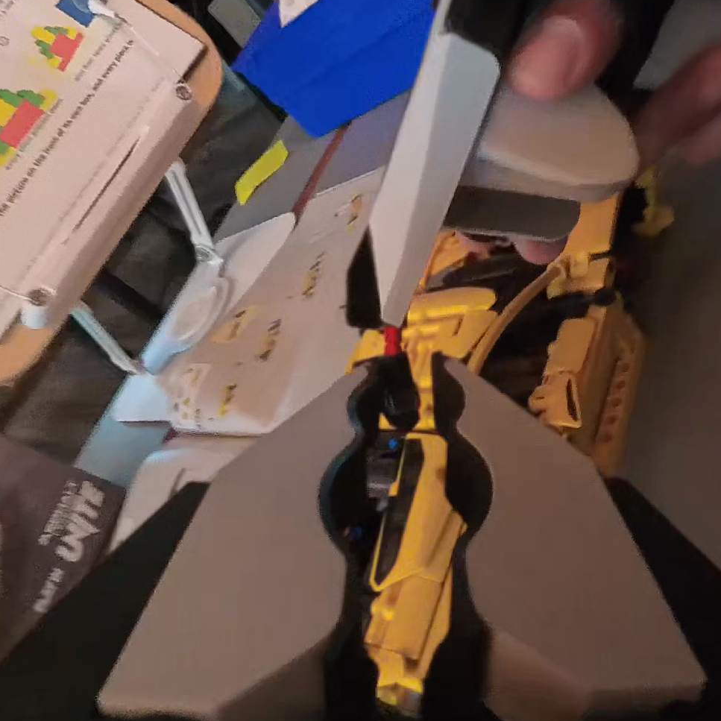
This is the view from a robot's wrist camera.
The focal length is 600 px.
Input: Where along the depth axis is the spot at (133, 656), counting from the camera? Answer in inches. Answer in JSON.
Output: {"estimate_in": 2.7}
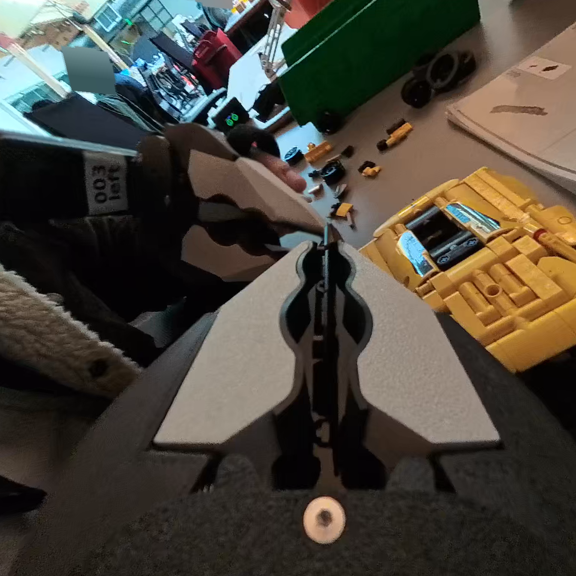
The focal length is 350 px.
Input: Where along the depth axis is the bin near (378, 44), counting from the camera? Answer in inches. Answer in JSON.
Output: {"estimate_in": 17.7}
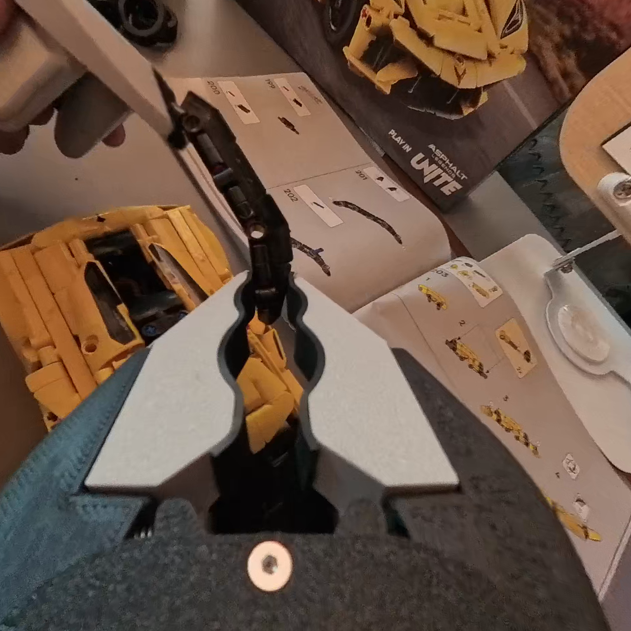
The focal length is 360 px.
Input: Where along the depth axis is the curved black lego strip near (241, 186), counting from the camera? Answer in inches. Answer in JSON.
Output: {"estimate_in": 5.1}
